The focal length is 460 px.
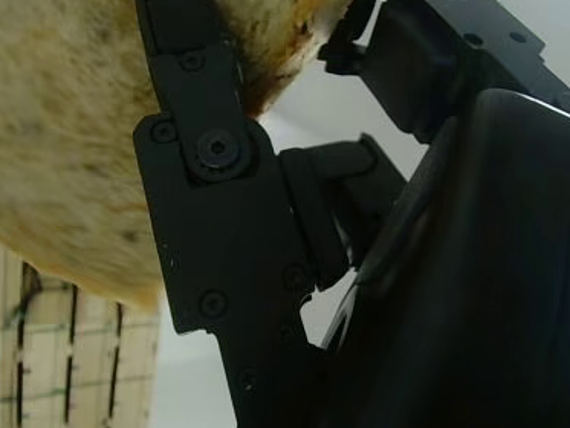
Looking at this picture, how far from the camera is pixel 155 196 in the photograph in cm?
7.9

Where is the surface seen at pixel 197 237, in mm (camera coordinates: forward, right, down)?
(77, -14, 4)

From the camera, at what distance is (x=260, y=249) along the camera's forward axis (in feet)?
0.250

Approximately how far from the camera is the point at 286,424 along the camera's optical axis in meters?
0.071

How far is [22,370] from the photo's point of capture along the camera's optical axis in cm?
308.4

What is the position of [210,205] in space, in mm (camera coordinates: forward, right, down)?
(78, -12, -1)

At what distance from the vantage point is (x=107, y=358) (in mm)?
3207

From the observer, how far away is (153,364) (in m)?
3.299

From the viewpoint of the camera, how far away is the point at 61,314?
3097 mm

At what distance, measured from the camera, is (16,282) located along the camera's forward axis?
2911 mm

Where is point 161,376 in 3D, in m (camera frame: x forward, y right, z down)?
(3.370, -0.851, 1.131)

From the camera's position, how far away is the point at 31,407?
125.00 inches
